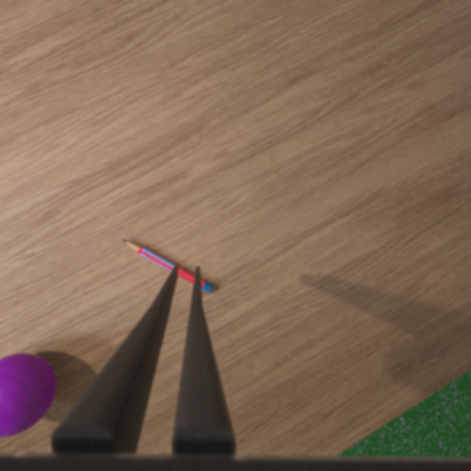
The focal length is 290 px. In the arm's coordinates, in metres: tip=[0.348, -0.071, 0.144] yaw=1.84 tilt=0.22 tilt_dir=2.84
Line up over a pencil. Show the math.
Pencil: pixel (167, 264)
Going straight down, the gripper lands at: (181, 254)
Error right in the picture ≈ -0.013 m
Error up in the picture ≈ -0.008 m
Picture right, in the arm's axes = (cos(yaw), sin(yaw)) = (cos(1.84), sin(1.84)) = (-0.266, 0.964)
Picture up, in the arm's axes = (-sin(yaw), cos(yaw)) = (-0.964, -0.266)
Move = error right × picture right + error up × picture up = -0.013 × (-0.266, 0.964) + (-0.008) × (-0.964, -0.266) = (0.011, -0.010) m
Goal = tip + move = (0.348, -0.071) + (0.011, -0.010) = (0.359, -0.081) m
Length of the move = √(0.011² + (-0.010)²) = 0.015 m
Lined up to begin with (within 0.02 m)? 0.015 < 0.02, so yes
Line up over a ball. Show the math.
Ball: pixel (12, 395)
Going straight down, the gripper lands at: (181, 254)
Error right in the picture ≈ -0.118 m
Error up in the picture ≈ -0.092 m
Picture right, in the arm's axes = (cos(yaw), sin(yaw)) = (cos(1.84), sin(1.84)) = (-0.266, 0.964)
Picture up, in the arm's axes = (-sin(yaw), cos(yaw)) = (-0.964, -0.266)
Move = error right × picture right + error up × picture up = -0.118 × (-0.266, 0.964) + (-0.092) × (-0.964, -0.266) = (0.120, -0.089) m
Goal = tip + move = (0.348, -0.071) + (0.120, -0.089) = (0.468, -0.160) m
Length of the move = √(0.120² + (-0.089)²) = 0.149 m
Lined up to begin with (within 0.02 m)? 0.149 ≥ 0.02, so no
